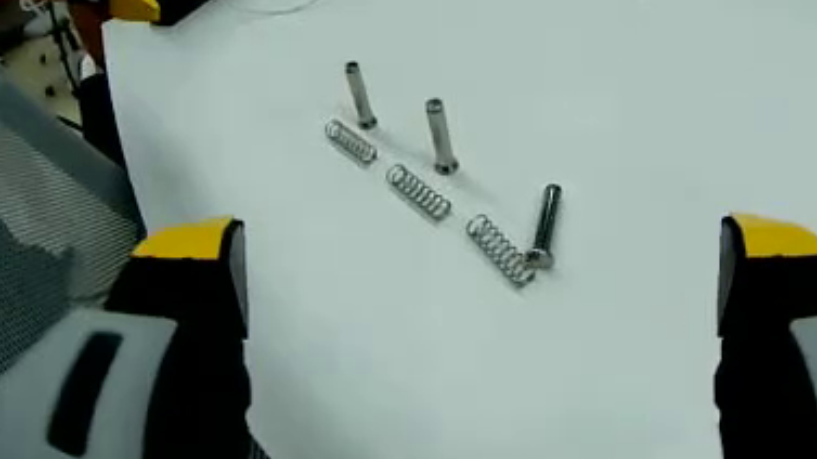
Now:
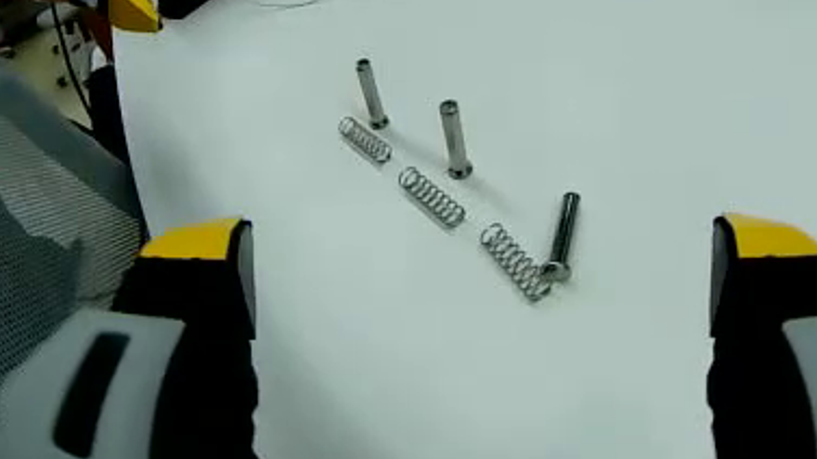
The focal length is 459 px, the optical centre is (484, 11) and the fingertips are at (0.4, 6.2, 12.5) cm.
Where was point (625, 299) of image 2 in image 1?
[609, 286]
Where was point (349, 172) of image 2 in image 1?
[338, 171]
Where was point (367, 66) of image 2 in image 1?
[356, 68]
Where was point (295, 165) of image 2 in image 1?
[285, 166]
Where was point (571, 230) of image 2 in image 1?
[553, 219]
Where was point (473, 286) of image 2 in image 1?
[460, 278]
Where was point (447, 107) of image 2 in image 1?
[433, 105]
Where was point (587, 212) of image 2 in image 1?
[568, 202]
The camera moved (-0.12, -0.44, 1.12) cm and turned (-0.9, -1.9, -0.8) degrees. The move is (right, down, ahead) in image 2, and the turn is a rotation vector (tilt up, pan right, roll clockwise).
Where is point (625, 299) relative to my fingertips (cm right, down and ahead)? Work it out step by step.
In image 1: (609, 286)
Lens distortion: too large to triangulate
Depth ≈ 19.7 cm
Right of the camera ≈ 7.3 cm
Down from the camera ≈ 15.0 cm
Offset = (right, down, depth) − fingertips = (7.3, 15.0, 19.7) − (0.4, 6.2, 12.5) = (6.9, 8.8, 7.2) cm
If I closed now, would that point be between the fingertips? no
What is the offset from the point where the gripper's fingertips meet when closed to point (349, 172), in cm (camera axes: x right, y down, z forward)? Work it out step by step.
In image 1: (338, 171)
Lens distortion: large, but it mostly cancels out here
Corrected for the turn = (338, 171) rotated by (0.9, 1.9, 0.8) degrees = (353, 160)
Shift in y = 160 − 172 = -12 px
Pixels from centre = 160 − 11 = 149 px
Depth = (focal length × move down − pixels from centre × move ahead) ÷ shift = (459 × (-0.44) − 149 × 1.12) ÷ (-12) = (-201.96 − 166.88) ÷ (-12) = -368.84 ÷ (-12) = 30.7 cm
Right of the camera ≈ -9.7 cm
Down from the camera ≈ 11.6 cm
Offset = (right, down, depth) − fingertips = (-9.7, 11.6, 30.7) − (0.4, 6.2, 12.5) = (-10.1, 5.4, 18.2) cm
If I closed now, would that point be between the fingertips? no
